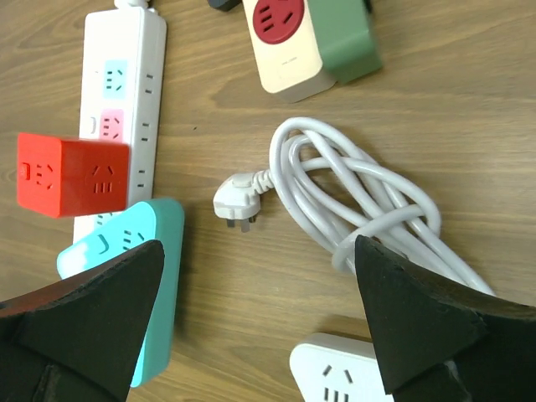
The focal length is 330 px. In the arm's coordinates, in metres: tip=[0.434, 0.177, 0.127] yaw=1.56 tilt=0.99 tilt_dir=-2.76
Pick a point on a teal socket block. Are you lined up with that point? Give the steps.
Teal socket block: pixel (341, 21)
Going straight down, the gripper lands at: (311, 235)
Error right in the picture ≈ 0.026 m
Error up in the picture ≈ 0.116 m
Picture right, in the arm's axes = (cos(yaw), sin(yaw)) = (cos(1.56), sin(1.56)) = (0.011, 1.000)
Picture up, in the arm's axes = (-sin(yaw), cos(yaw)) = (-1.000, 0.011)
Move = error right × picture right + error up × picture up = 0.026 × (0.011, 1.000) + 0.116 × (-1.000, 0.011) = (-0.116, 0.027) m
New position = tip + move = (0.434, 0.177) + (-0.116, 0.027) = (0.318, 0.204) m
Length of the move = √((-0.116)² + 0.027²) = 0.119 m
Lined up (within 0.02 m)? 0.119 ≥ 0.02, so no
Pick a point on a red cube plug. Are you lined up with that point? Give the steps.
Red cube plug: pixel (69, 177)
Going straight down, the gripper lands at: (311, 235)
Error right in the picture ≈ -0.169 m
Error up in the picture ≈ 0.040 m
Picture right, in the arm's axes = (cos(yaw), sin(yaw)) = (cos(1.56), sin(1.56)) = (0.011, 1.000)
Picture up, in the arm's axes = (-sin(yaw), cos(yaw)) = (-1.000, 0.011)
Move = error right × picture right + error up × picture up = -0.169 × (0.011, 1.000) + 0.040 × (-1.000, 0.011) = (-0.042, -0.169) m
New position = tip + move = (0.434, 0.177) + (-0.042, -0.169) = (0.392, 0.008) m
Length of the move = √((-0.042)² + (-0.169)²) = 0.174 m
Lined up (within 0.02 m)? 0.174 ≥ 0.02, so no
